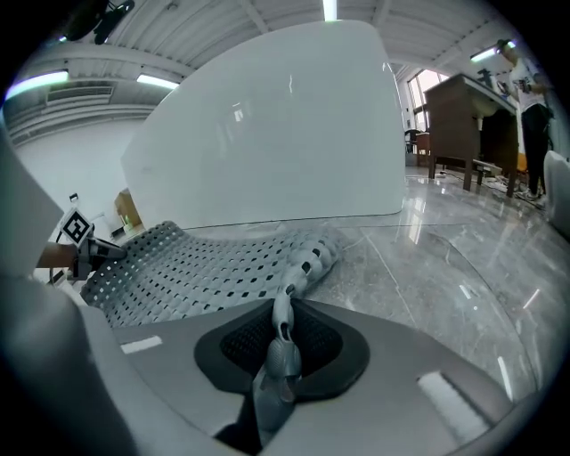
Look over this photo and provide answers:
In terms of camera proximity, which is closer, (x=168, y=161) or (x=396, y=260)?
(x=396, y=260)

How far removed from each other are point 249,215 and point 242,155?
18.0 centimetres

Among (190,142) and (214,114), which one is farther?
(190,142)

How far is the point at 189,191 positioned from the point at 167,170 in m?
0.144

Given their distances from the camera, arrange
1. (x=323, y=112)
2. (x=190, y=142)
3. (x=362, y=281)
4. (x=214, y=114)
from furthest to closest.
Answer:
(x=190, y=142) > (x=214, y=114) > (x=323, y=112) > (x=362, y=281)

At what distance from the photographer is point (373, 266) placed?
17.6cm

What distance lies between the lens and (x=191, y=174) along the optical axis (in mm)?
391

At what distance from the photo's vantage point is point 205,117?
0.290 meters

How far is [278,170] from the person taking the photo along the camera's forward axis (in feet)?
1.082

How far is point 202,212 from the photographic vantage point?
459mm

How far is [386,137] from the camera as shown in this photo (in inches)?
9.06

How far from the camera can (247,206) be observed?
0.401 m

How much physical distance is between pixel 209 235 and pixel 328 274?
387 mm

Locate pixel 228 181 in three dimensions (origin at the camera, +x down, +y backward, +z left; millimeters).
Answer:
(-150, -375, 175)

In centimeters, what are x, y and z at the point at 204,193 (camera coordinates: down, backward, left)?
(-12.9, -41.7, 28.4)

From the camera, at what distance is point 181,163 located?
38.0 cm

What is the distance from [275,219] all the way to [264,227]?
0.046 meters
